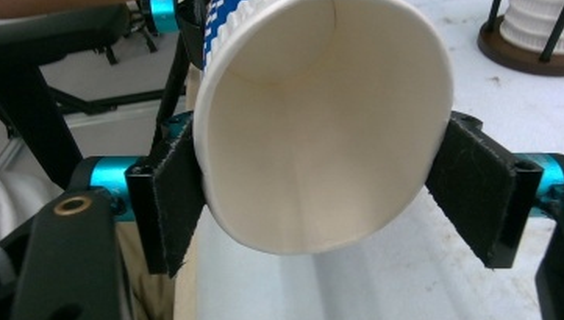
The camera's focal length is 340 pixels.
Q1. Do you think the spot at pixel column 158, row 61 or the spot at pixel column 472, row 288 is closer to the camera?
A1. The spot at pixel column 472, row 288.

Q2. Which lies at the greater depth: the spot at pixel column 367, row 100 or the spot at pixel column 535, row 231?
A2. The spot at pixel column 535, row 231.

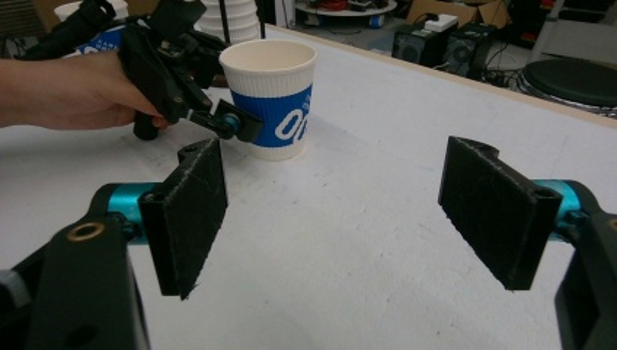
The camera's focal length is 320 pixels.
Q3. Do you think the spot at pixel column 163, row 232 or the spot at pixel column 326, row 22 is closer to the camera?
A3. The spot at pixel column 163, row 232.

Q4. Which lies at the greater depth: the spot at pixel column 408, row 201 or the spot at pixel column 544, row 40?
A4. The spot at pixel column 544, row 40.

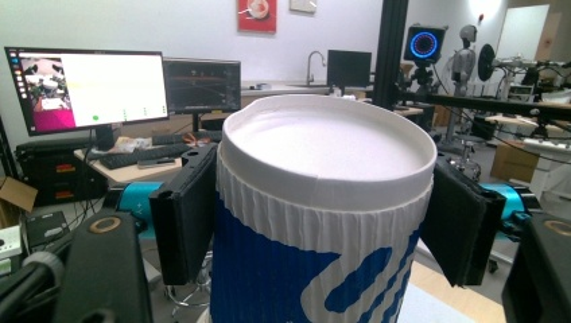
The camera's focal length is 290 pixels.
Q5. Do you think the spot at pixel column 173, row 106 or the spot at pixel column 170, row 47 is closer to the camera?
A5. The spot at pixel column 173, row 106.

Q6. Which lies at the greater depth: the spot at pixel column 255, row 19 or the spot at pixel column 432, row 28?
A6. The spot at pixel column 255, row 19.

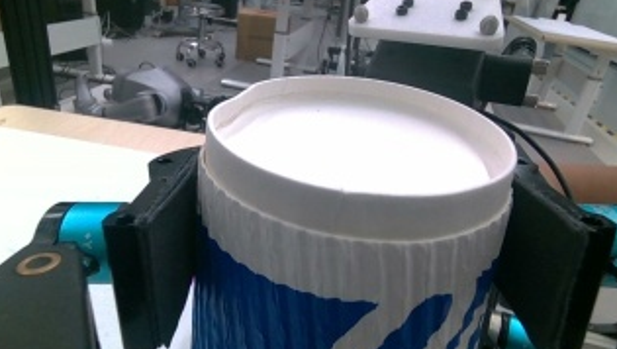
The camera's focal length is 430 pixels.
Q7. Do you think the spot at pixel column 245, row 14 or the spot at pixel column 541, row 191 is closer to the camera?
A7. The spot at pixel column 541, row 191.

Q8. Which lies at the greater depth: the spot at pixel column 151, row 199 or the spot at pixel column 218, row 93?
A8. The spot at pixel column 218, row 93.

